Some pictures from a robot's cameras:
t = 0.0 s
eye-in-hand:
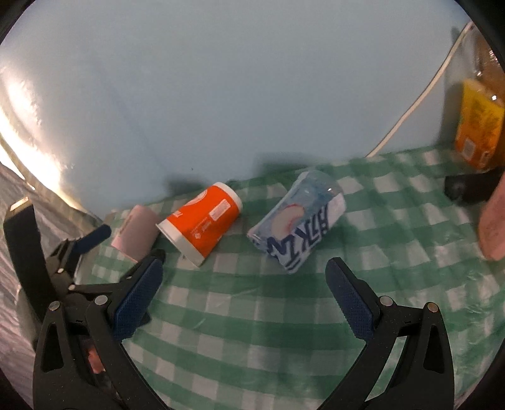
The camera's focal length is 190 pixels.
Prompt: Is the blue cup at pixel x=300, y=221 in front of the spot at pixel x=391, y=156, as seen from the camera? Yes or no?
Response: Yes

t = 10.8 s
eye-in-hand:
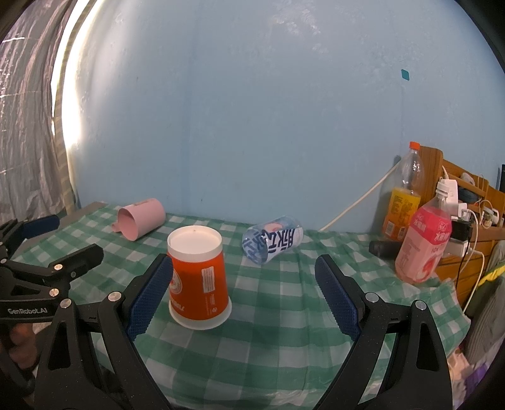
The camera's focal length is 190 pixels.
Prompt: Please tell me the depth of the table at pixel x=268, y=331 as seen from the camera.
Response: 8.0 in

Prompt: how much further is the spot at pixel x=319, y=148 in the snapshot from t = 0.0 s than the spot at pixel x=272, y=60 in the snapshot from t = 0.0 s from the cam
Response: 3.8 in

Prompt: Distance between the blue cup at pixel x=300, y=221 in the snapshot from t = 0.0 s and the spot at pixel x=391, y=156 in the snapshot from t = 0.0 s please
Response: 8.6 in

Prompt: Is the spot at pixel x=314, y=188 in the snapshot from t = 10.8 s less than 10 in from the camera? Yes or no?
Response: No

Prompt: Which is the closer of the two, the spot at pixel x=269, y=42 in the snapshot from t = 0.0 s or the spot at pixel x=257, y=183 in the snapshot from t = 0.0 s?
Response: The spot at pixel x=269, y=42 in the snapshot from t = 0.0 s

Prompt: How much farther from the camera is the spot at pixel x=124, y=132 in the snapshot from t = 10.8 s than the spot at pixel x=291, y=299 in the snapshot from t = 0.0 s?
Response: 10.4 in

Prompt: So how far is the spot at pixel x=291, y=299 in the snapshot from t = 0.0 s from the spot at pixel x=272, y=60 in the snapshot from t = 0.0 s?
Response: 11.2 in

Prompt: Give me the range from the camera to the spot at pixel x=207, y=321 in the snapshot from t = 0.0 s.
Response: 8.6 in

